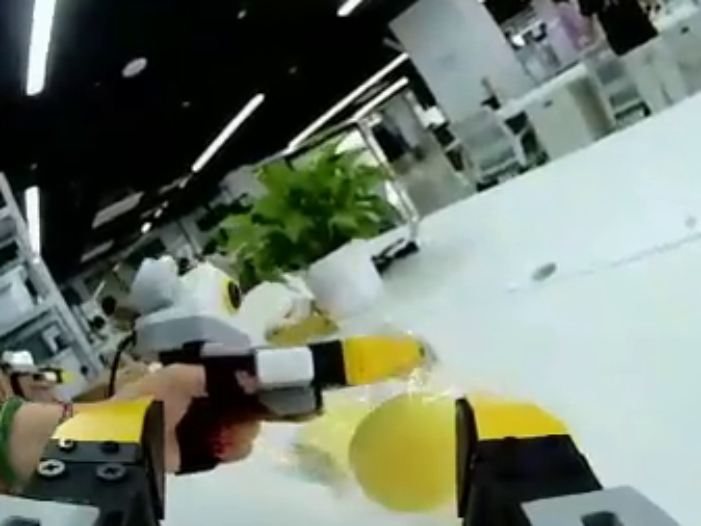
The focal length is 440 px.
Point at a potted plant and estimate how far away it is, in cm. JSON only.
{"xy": [317, 219], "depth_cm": 84.2}
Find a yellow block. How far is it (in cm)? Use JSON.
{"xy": [404, 450], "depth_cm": 22.2}
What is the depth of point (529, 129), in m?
2.999
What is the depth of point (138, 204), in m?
5.310
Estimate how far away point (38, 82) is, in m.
2.514
